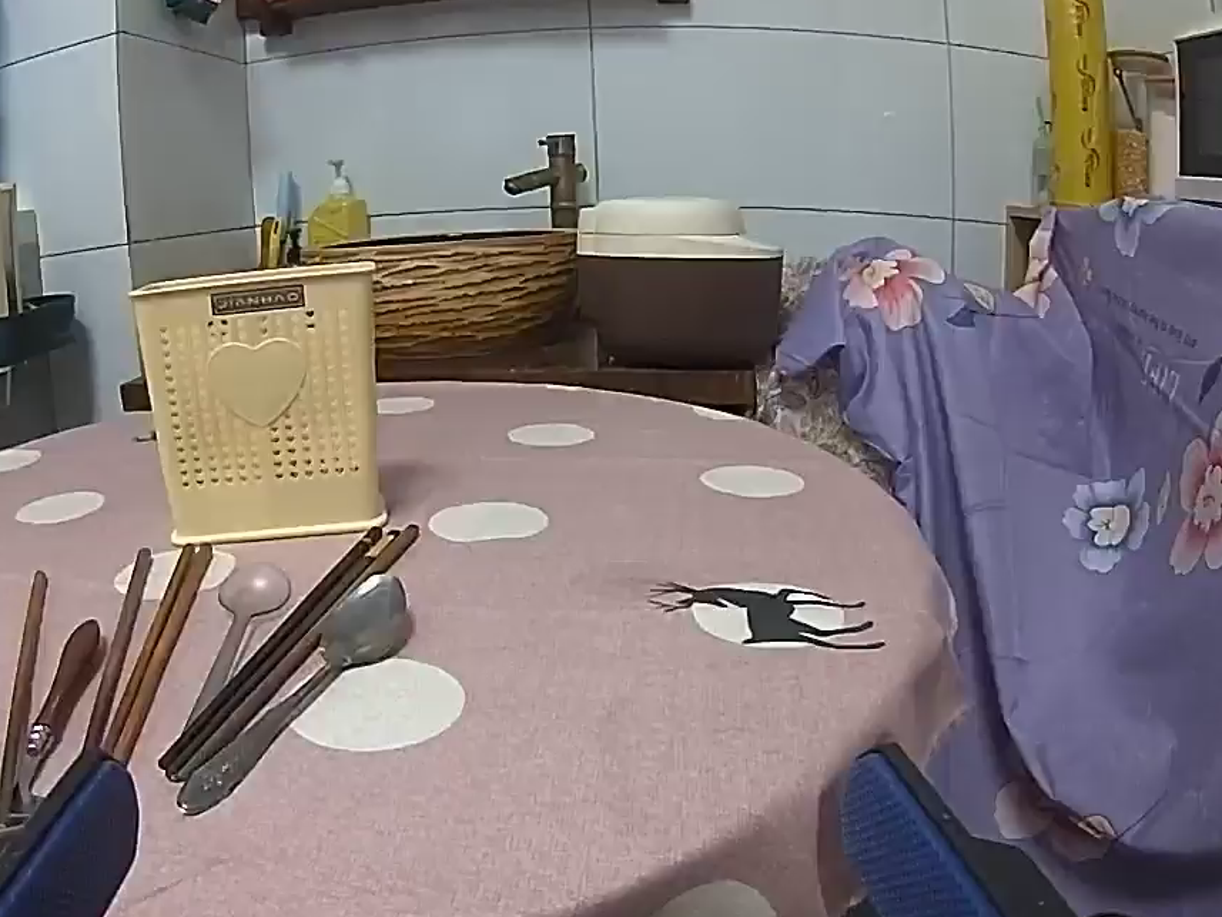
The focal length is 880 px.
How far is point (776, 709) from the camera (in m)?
0.316
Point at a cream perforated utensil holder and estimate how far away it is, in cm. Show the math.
Location: (258, 365)
Edge pixels: (153, 416), (373, 394)
Size in the image = sqrt((373 - 153)^2 + (416 - 394)^2) = 221 px
Physical size ≈ 12.9 cm
Depth = focal length * physical size / size in the image = 880 * 12.9 / 221 = 51.4 cm
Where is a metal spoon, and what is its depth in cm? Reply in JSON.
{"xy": [370, 629], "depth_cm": 36.9}
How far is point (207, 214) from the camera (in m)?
1.273
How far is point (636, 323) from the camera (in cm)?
92.4
